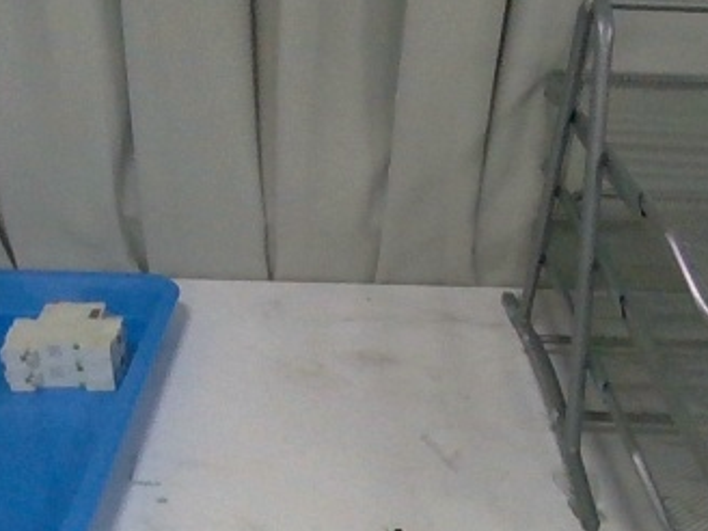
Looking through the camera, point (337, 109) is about 66 centimeters away.
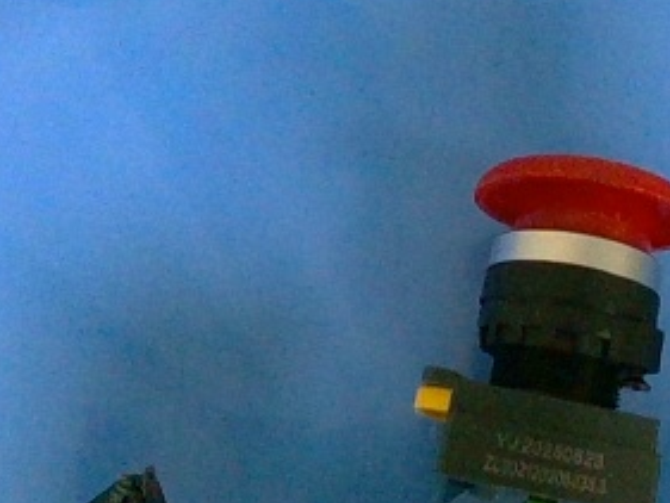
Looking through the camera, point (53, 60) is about 20 centimeters away.
